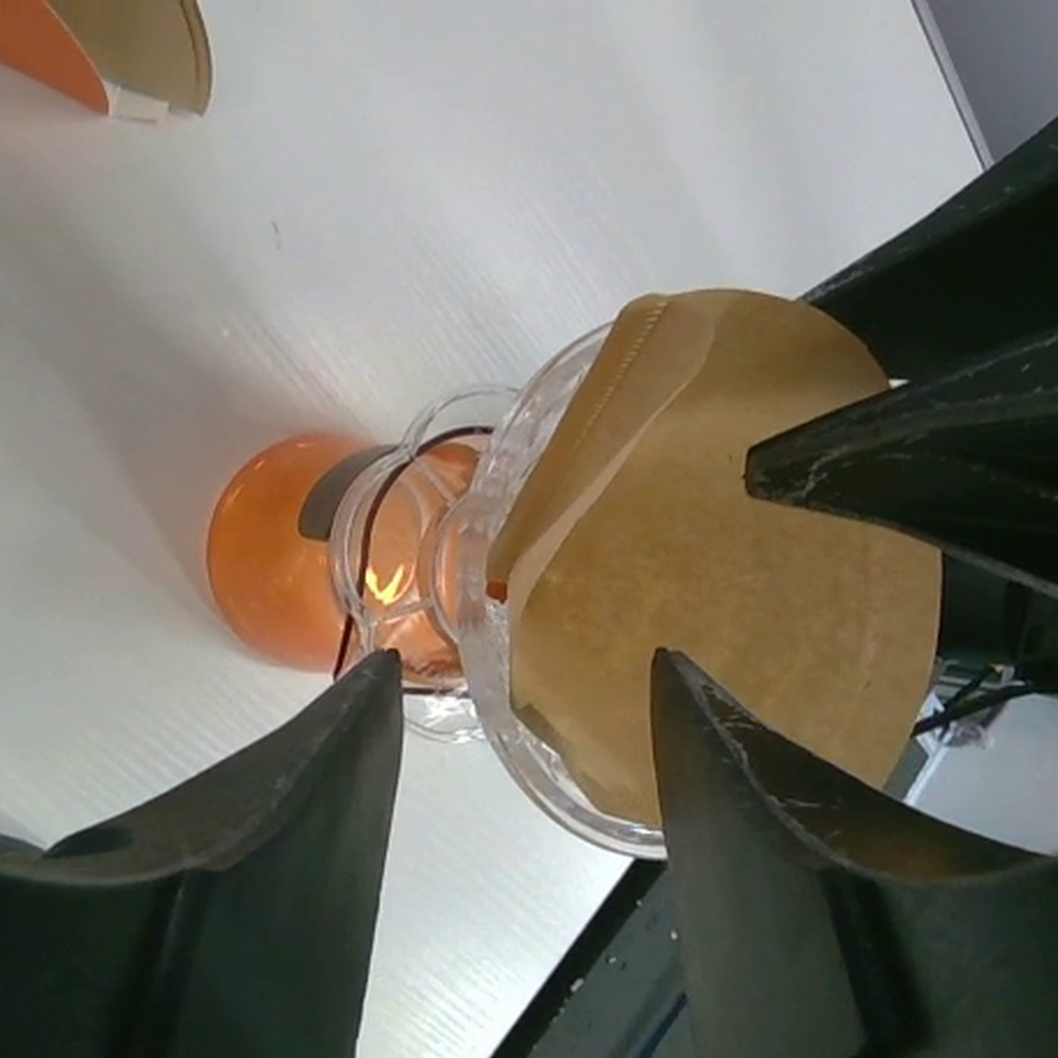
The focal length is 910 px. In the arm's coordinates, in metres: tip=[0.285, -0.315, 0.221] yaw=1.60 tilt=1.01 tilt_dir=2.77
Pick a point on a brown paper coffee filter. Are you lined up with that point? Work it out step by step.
Brown paper coffee filter: pixel (633, 549)
Where the gripper would land, going straight down: (230, 621)
Offset right in the image ≈ 0.026 m
Offset up in the image ≈ 0.020 m
Image right, in the arm's axes = (cos(yaw), sin(yaw)) = (cos(1.60), sin(1.60)) = (-0.029, 1.000)
Image up, in the arm's axes = (-sin(yaw), cos(yaw)) = (-1.000, -0.029)
Move = offset right × image right + offset up × image up = 0.026 × (-0.029, 1.000) + 0.020 × (-1.000, -0.029) = (-0.021, 0.025) m
New position = tip + move = (0.285, -0.315) + (-0.021, 0.025) = (0.264, -0.290) m
Distance to move = √((-0.021)² + 0.025²) = 0.033 m
Lined up (within 0.02 m)? 0.033 ≥ 0.02, so no
